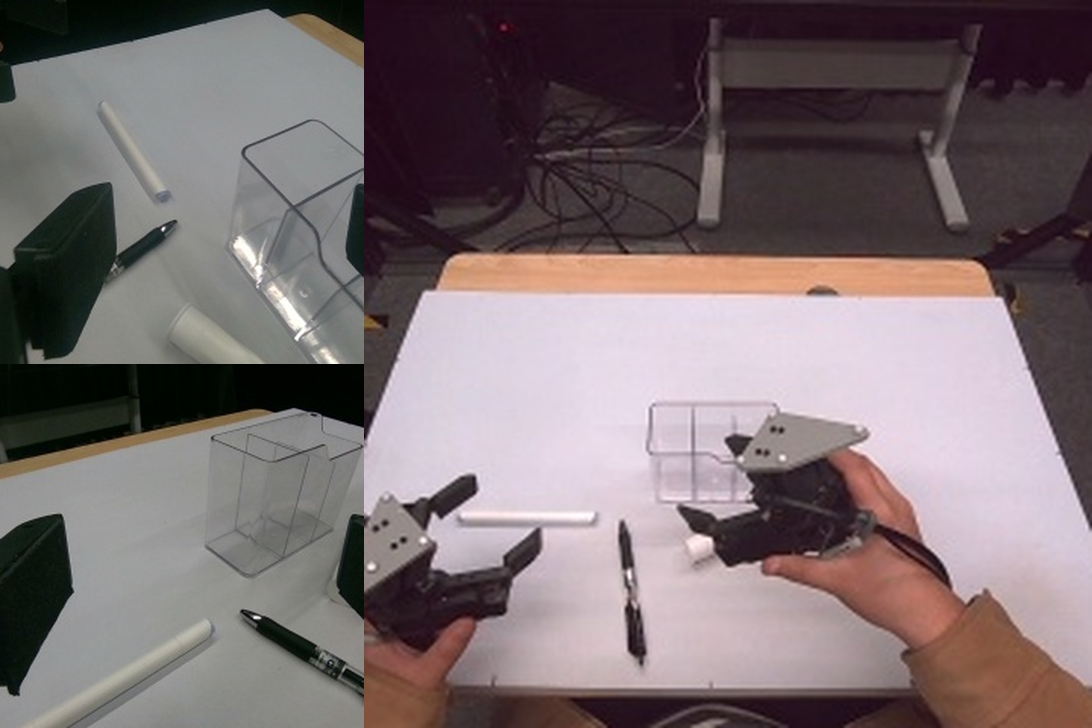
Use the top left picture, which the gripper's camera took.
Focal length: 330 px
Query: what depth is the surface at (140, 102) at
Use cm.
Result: about 38.0 centimeters
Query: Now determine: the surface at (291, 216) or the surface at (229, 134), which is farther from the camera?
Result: the surface at (229, 134)
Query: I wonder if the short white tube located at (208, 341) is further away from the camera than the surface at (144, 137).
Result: no
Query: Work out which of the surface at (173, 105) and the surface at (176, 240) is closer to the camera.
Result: the surface at (176, 240)
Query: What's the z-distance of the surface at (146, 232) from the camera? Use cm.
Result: about 26.6 centimeters
